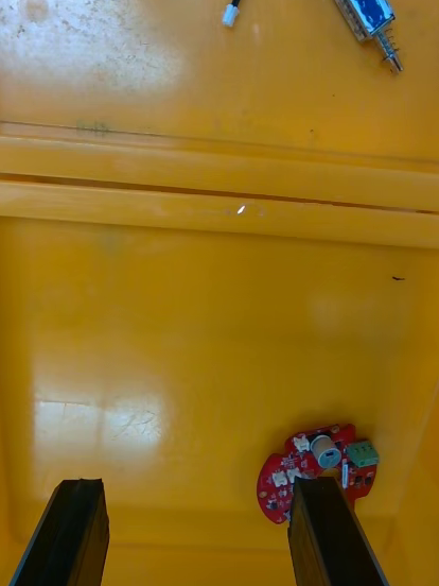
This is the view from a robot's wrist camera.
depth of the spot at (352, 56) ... 22 cm
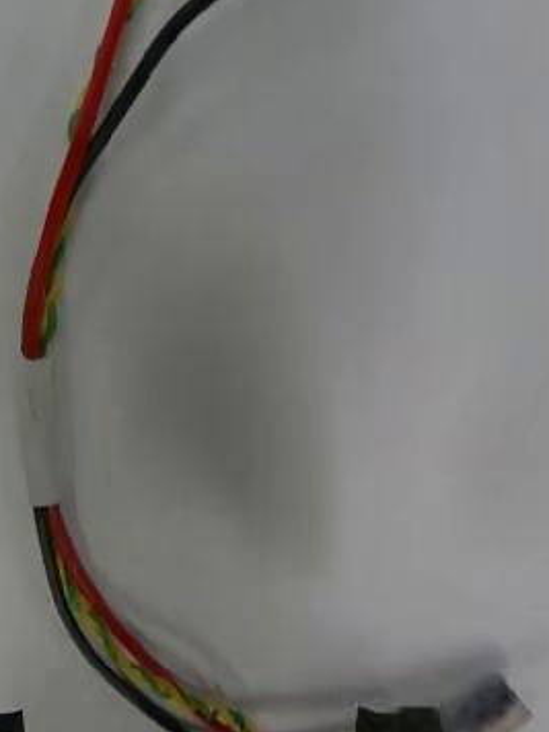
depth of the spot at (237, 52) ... 10 cm
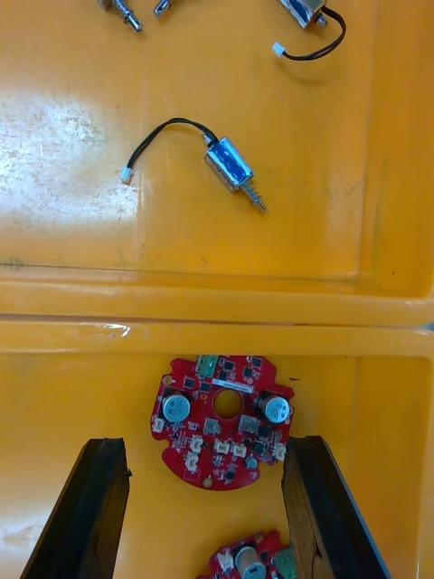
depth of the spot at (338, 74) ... 23 cm
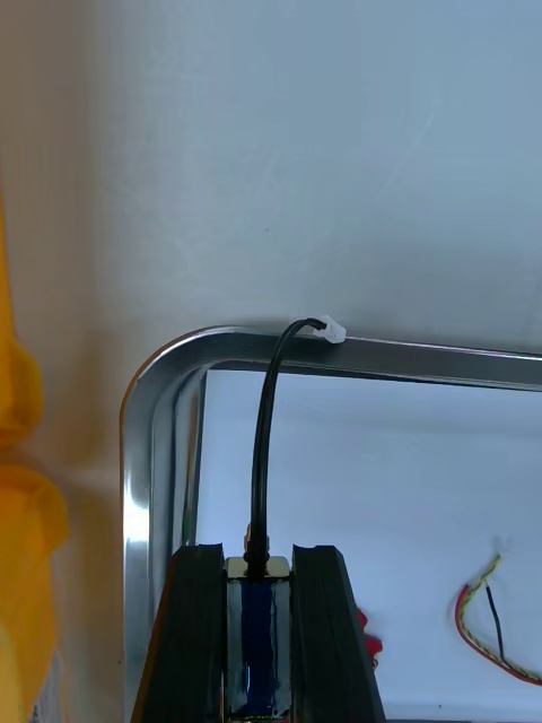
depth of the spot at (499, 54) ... 15 cm
